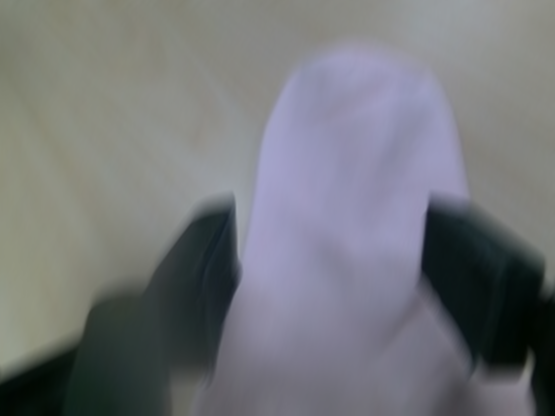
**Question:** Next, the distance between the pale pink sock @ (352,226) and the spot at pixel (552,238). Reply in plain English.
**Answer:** Looks like 6.8 centimetres.

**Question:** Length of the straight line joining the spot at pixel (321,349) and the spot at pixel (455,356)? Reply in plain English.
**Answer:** My estimate is 4.0 centimetres.

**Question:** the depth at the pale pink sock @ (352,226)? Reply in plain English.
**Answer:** The camera is 13.4 centimetres from the pale pink sock @ (352,226).

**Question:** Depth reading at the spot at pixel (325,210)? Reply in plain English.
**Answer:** Approximately 13.8 centimetres.

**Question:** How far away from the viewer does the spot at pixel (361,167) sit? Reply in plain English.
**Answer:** It's 14.6 centimetres away.

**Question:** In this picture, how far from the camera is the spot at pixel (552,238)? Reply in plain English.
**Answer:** Depth: 12.3 centimetres.

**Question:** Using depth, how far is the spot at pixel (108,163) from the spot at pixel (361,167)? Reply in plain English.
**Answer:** Best guess: 10.5 centimetres.

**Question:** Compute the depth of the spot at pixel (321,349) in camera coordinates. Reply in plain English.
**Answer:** It's about 11.5 centimetres away.

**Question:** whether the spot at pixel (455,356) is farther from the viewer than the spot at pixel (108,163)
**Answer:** no

